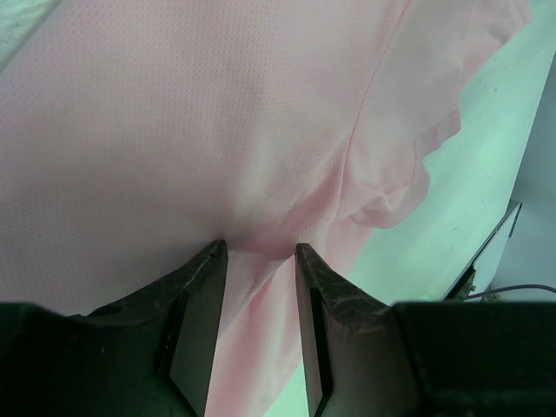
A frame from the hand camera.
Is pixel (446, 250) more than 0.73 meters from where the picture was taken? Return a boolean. false
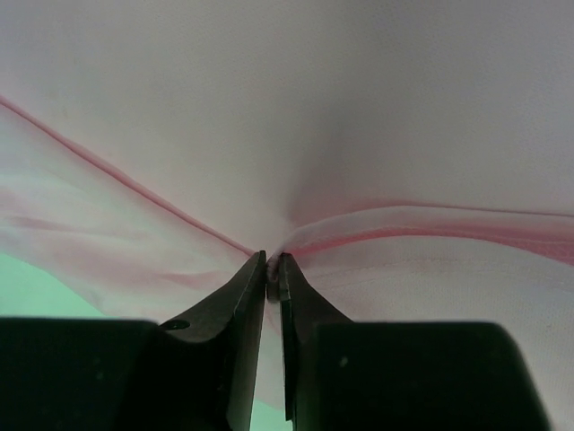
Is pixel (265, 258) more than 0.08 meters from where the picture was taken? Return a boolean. true
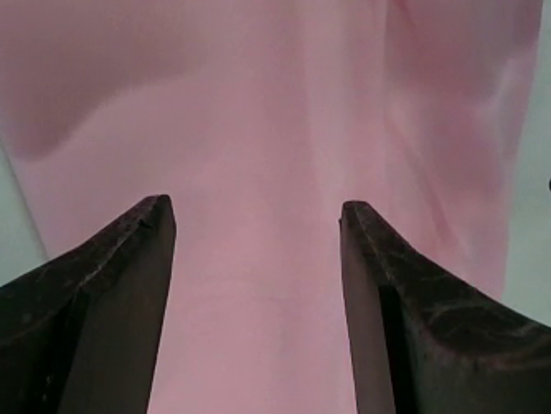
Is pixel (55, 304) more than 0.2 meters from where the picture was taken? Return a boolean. false
